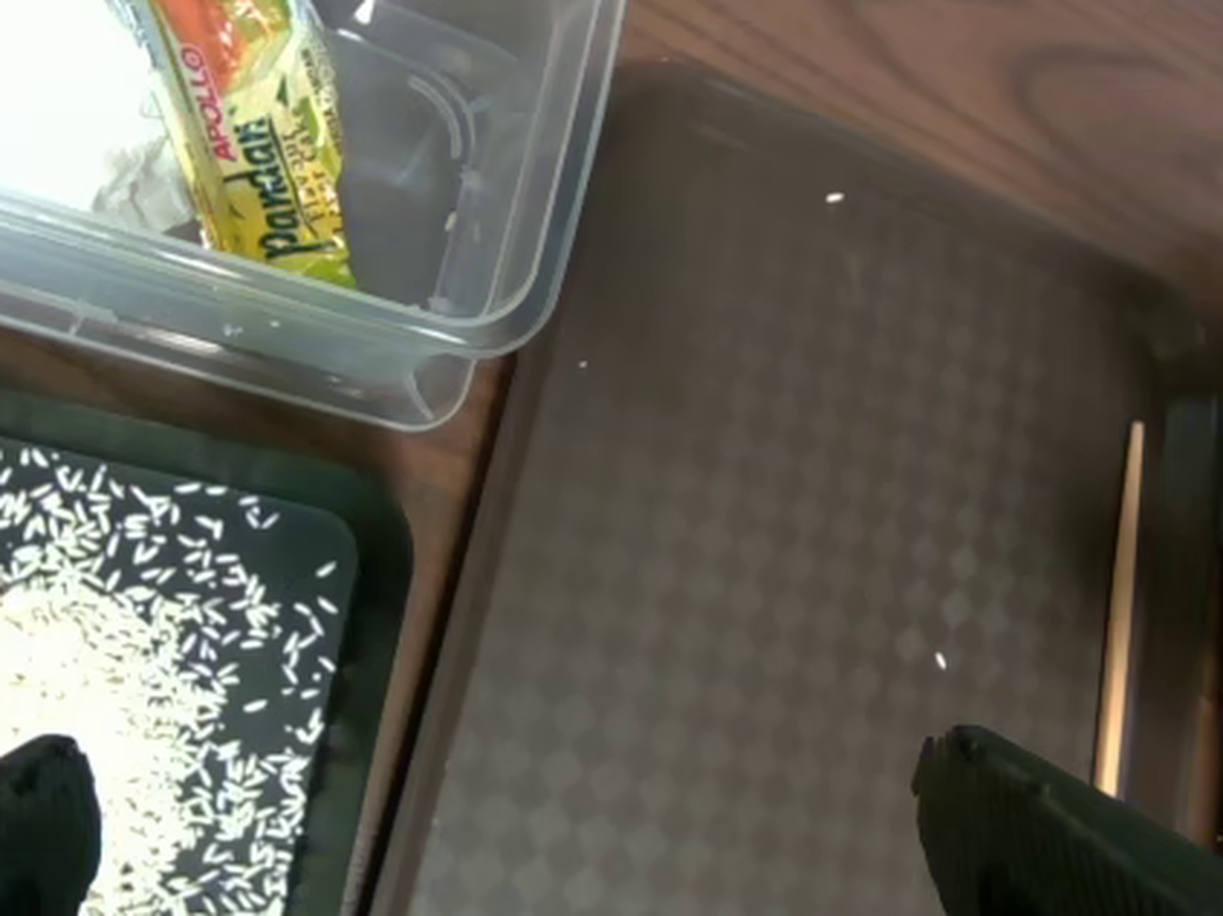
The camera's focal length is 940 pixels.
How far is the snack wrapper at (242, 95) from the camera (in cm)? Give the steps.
Real size ≈ 5.0 cm
Endpoints: (168, 127), (327, 60)
Apparent size = sqrt((327 - 168)^2 + (127 - 60)^2) = 173 px
Distance = focal length * real size / apparent size = 940 * 5.0 / 173 = 27.2 cm
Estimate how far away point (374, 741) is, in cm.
29.0
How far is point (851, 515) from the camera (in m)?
0.35
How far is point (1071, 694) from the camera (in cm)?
36.6
